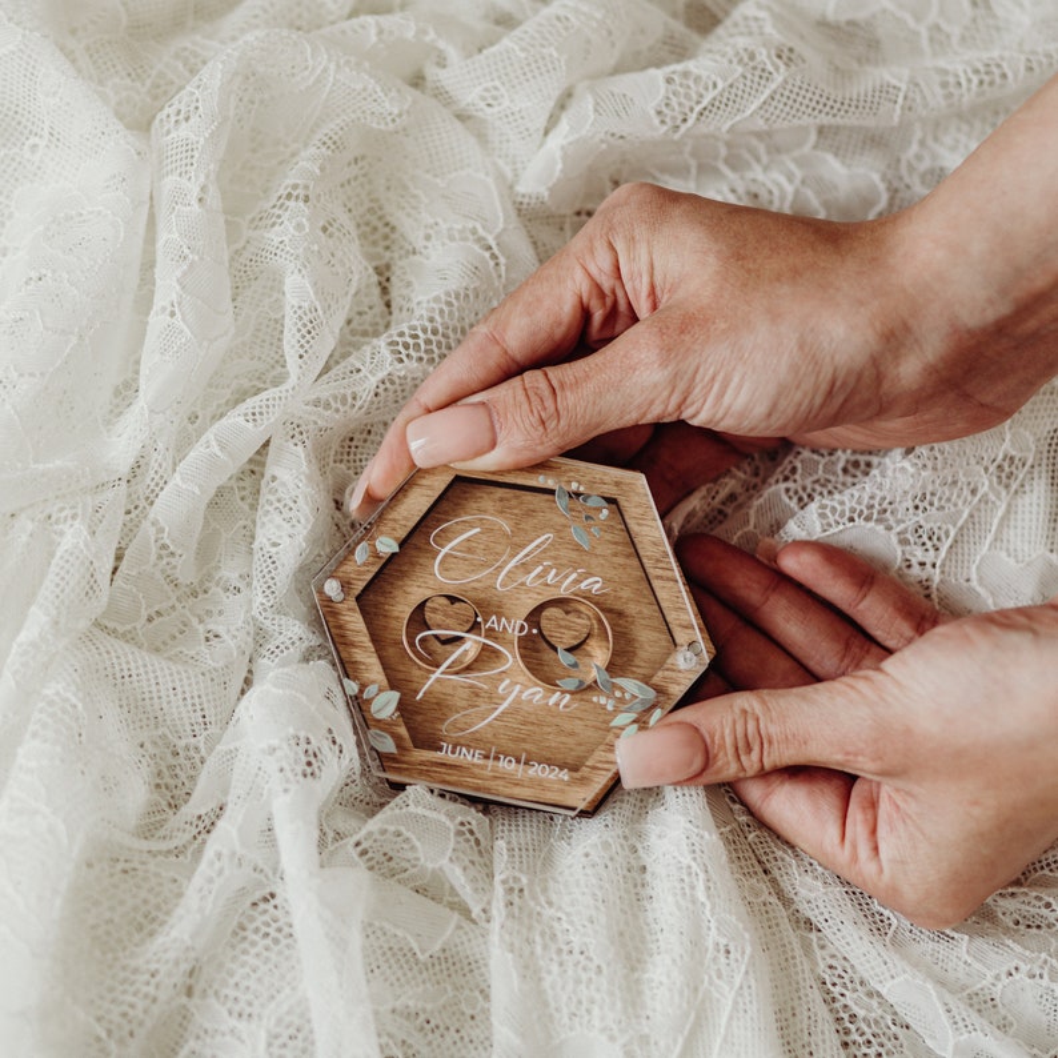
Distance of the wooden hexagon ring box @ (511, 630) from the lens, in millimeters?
About 372 millimeters.
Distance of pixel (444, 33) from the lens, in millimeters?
About 411 millimeters.
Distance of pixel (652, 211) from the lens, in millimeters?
About 381 millimeters.
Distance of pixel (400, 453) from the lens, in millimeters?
About 373 millimeters.
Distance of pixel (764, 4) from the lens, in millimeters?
About 417 millimeters.
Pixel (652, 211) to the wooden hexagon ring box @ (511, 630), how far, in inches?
About 4.3 inches.
